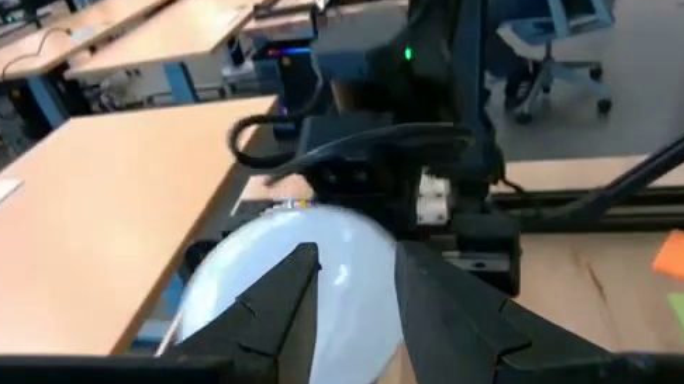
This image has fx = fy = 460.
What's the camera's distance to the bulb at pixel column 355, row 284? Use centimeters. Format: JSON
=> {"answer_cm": 18}
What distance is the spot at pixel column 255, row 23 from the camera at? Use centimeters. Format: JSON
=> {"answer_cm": 201}
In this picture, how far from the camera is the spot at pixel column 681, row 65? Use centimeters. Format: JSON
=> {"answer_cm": 255}
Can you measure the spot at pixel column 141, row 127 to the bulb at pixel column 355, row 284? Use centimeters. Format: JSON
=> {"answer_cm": 122}
